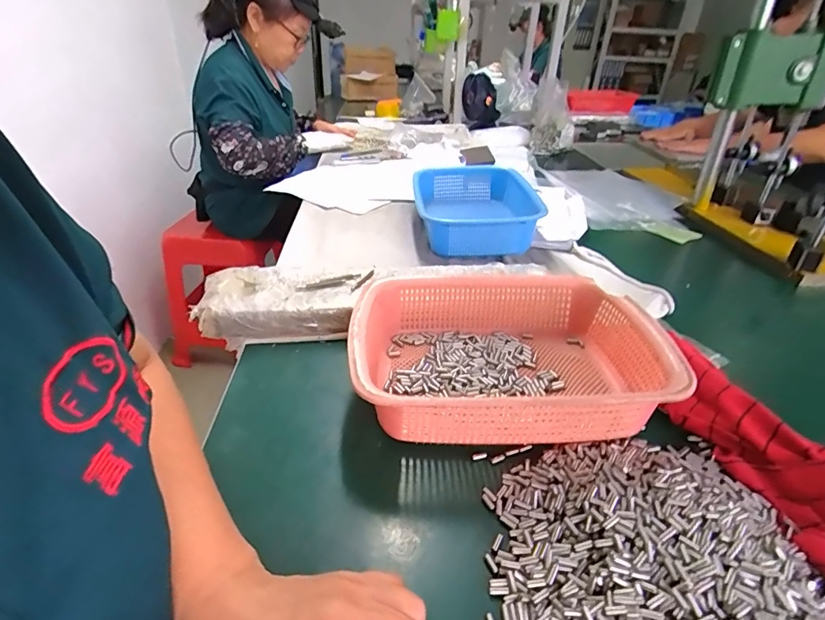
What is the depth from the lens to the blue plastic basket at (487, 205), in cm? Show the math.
Opposite edges: (416, 210), (546, 210)
Actual size across the line of sight ≈ 23.8 cm
Size in pixels = 546 − 416 = 130 px
Focal length ≈ 450 px
Distance = focal length × actual size ÷ size in pixels = 450 × 23.8 ÷ 130 = 82.4 cm
